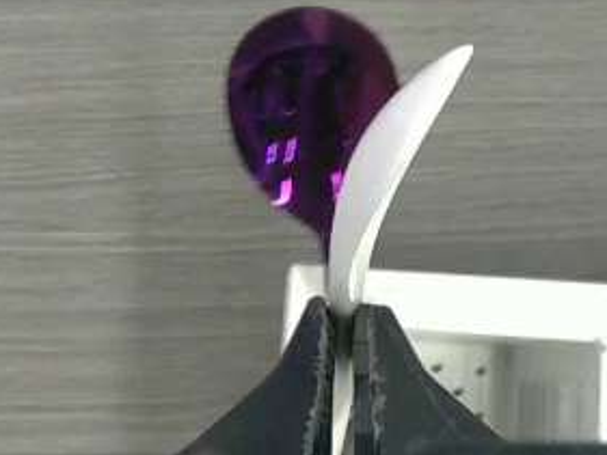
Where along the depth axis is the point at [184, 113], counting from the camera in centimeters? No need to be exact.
37 cm

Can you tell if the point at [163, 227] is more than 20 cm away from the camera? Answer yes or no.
yes

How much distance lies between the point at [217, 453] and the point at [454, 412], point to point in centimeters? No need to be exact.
3 cm

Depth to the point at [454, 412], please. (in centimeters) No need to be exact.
10 cm

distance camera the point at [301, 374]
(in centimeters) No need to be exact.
11 cm

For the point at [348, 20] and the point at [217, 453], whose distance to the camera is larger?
the point at [348, 20]

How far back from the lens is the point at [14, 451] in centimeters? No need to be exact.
34 cm

